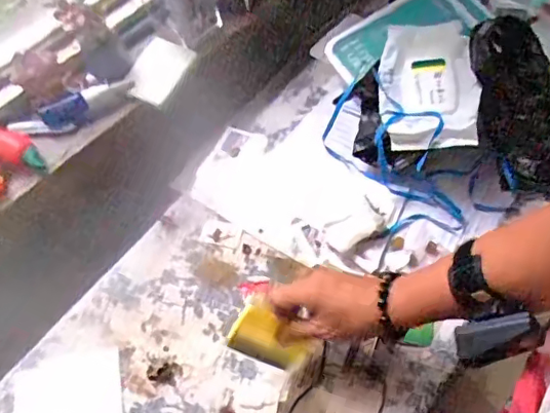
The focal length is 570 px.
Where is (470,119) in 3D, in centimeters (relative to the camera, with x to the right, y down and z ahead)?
(22.6, -10.1, 63.8)

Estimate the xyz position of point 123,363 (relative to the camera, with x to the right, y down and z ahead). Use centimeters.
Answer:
(-16.2, 17.3, 66.4)

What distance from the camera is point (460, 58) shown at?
696 millimetres

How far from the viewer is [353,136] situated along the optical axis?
0.75m

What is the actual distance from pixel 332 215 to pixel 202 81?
24.9 centimetres

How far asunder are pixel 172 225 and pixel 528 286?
1.482 feet

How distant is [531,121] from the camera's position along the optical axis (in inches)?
26.22

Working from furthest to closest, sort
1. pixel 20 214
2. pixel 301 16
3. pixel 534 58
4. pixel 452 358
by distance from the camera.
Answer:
pixel 301 16 > pixel 20 214 > pixel 534 58 > pixel 452 358

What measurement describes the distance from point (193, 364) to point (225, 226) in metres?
0.17

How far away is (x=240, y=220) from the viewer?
730 mm

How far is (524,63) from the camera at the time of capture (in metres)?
0.66

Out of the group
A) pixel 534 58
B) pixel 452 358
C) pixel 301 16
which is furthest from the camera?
pixel 301 16

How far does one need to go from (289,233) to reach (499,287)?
31.6cm

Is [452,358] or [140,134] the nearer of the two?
[452,358]

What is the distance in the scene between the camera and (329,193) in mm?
722

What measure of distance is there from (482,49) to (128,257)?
488 mm

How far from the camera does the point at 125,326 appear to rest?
683 millimetres

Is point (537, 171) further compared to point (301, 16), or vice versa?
point (301, 16)

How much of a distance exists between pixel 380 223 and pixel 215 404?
27.3 centimetres

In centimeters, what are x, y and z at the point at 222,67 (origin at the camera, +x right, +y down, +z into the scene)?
(-6.6, -18.8, 82.1)

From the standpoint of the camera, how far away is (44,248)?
760mm

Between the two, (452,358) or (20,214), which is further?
(20,214)

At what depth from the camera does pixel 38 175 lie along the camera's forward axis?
74.6cm
